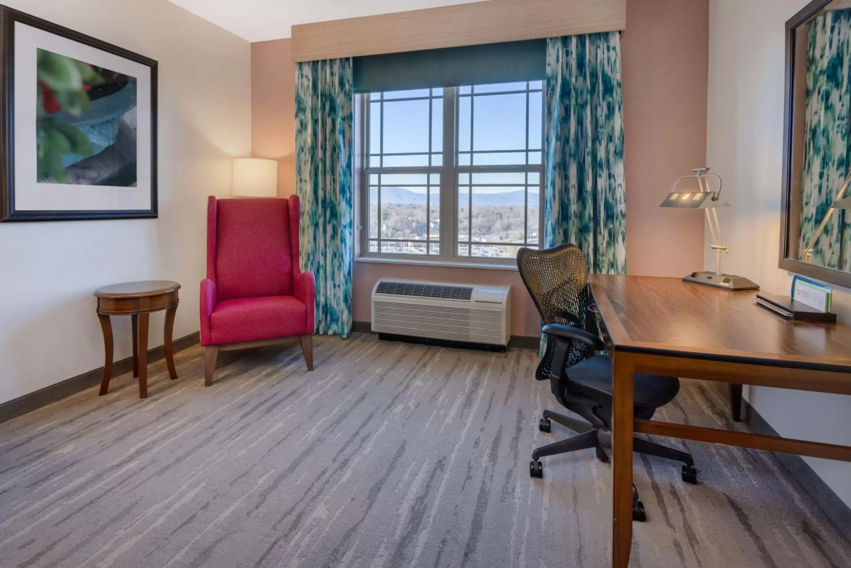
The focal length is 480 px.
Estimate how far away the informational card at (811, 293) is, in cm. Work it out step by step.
Endpoints: (791, 285), (831, 301)
Physical span ~ 16.1 cm
Span in the image = sqrt((831 - 791)**2 + (301 - 285)**2) = 43 px
Distance from the camera = focal length * physical span / span in the image = 480 * 16.1 / 43 = 179.7 cm
